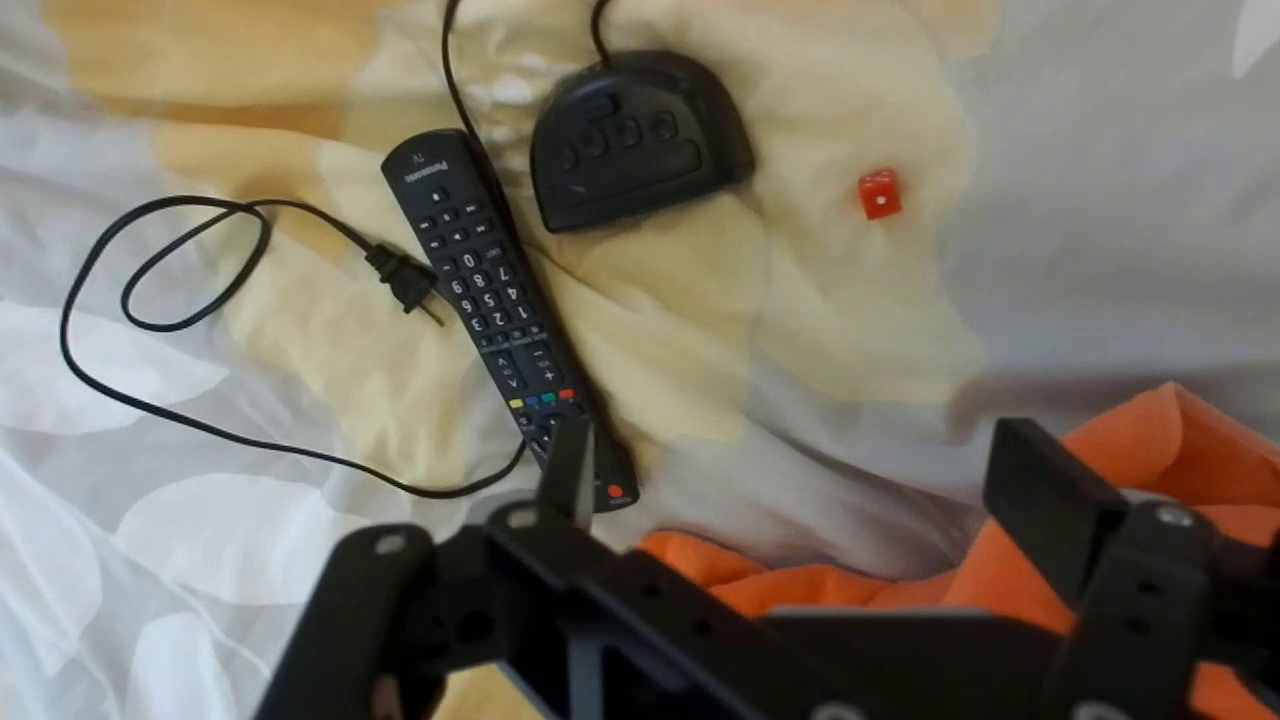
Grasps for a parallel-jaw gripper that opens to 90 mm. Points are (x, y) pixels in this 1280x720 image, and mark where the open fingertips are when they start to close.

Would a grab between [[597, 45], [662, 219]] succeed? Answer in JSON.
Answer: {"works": true}

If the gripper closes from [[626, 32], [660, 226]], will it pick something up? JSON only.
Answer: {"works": true}

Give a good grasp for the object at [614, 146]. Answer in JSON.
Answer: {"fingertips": [[601, 32], [659, 230]]}

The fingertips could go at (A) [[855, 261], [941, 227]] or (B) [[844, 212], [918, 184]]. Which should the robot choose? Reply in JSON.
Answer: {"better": "B", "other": "misses"}

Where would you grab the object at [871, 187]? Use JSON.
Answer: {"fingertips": [[836, 207], [924, 178]]}

